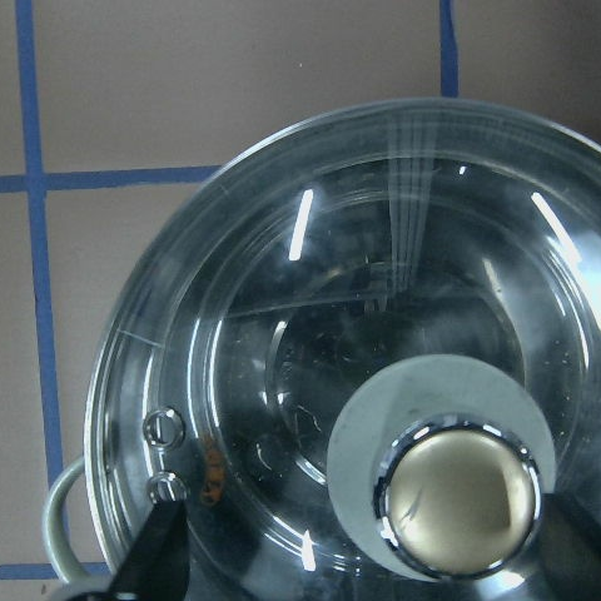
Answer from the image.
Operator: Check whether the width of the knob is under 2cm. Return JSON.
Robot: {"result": false}
